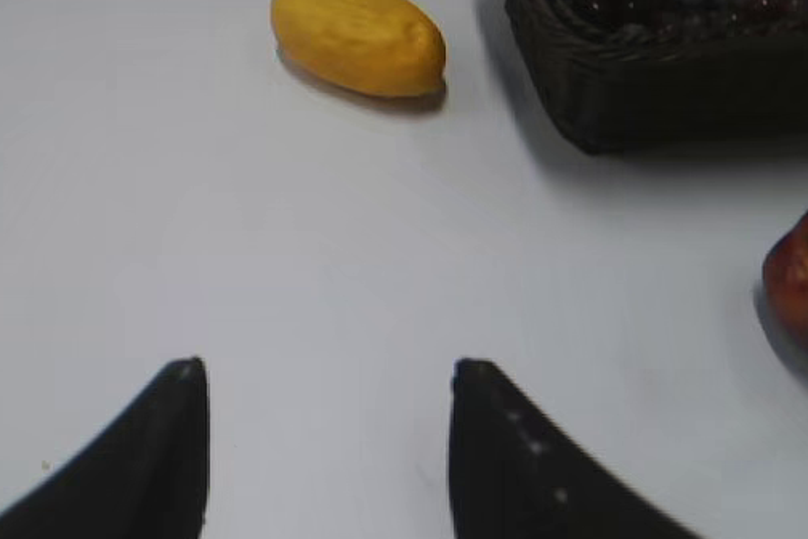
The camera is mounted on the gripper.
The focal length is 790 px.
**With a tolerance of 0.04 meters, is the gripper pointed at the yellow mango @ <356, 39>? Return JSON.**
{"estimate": true}

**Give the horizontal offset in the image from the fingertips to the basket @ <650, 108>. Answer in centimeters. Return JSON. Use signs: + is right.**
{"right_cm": 17.2}

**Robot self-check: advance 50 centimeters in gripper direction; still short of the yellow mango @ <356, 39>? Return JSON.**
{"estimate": false}

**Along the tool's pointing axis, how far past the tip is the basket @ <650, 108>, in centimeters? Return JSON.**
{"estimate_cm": 30.3}

